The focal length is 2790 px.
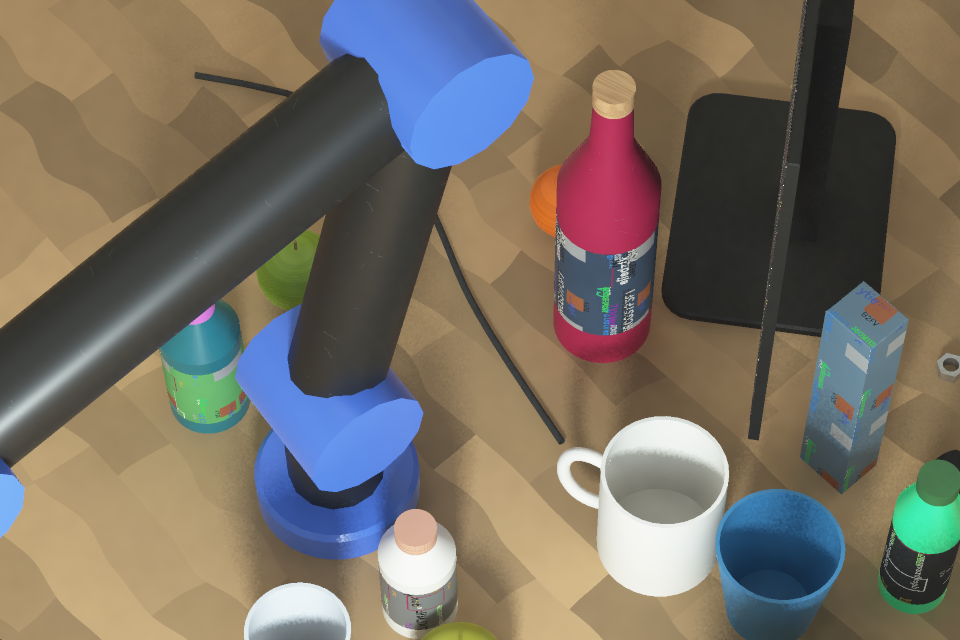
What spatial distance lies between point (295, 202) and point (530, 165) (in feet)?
1.866

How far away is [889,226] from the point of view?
2228 mm

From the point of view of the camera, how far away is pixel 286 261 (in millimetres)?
2144

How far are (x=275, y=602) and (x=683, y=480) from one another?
1.086 feet

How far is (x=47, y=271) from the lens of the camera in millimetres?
2211

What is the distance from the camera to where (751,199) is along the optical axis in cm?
223.1

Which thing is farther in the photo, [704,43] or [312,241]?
[704,43]

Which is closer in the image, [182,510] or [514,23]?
[182,510]

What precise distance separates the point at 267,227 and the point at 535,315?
0.500 metres

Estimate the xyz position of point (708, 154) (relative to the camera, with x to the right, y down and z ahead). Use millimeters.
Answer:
(185, -134, 2255)

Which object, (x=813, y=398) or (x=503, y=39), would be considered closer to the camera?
(x=503, y=39)

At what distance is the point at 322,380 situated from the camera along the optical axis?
1.924 m

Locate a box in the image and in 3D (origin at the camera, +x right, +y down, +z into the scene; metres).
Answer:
[853, 386], at (0.265, 0.047, 1.976)

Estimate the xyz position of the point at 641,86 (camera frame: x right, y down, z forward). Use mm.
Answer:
(133, -193, 2305)

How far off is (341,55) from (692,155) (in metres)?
0.578

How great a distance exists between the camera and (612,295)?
208.0 cm

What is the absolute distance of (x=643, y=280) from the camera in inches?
82.07

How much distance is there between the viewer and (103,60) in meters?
2.325
